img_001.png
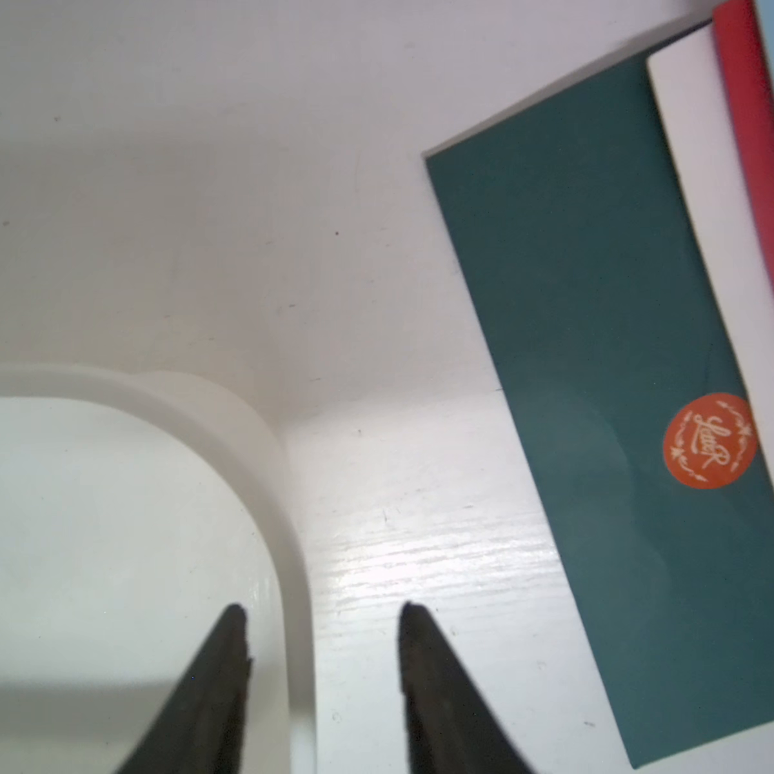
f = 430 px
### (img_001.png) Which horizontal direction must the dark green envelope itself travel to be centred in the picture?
left

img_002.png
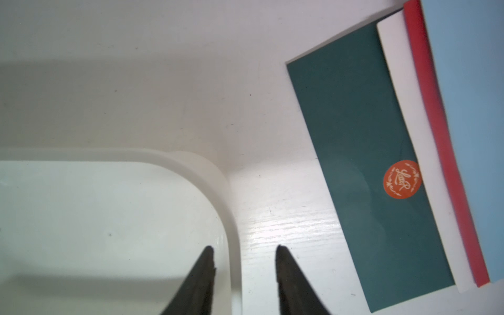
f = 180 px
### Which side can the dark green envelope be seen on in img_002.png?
right

